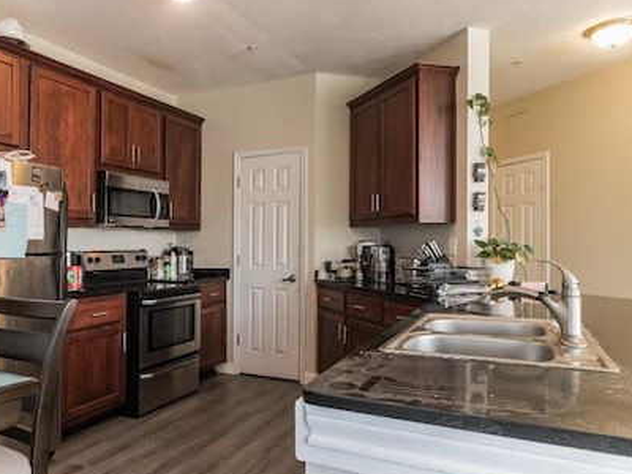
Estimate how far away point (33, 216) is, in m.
2.65
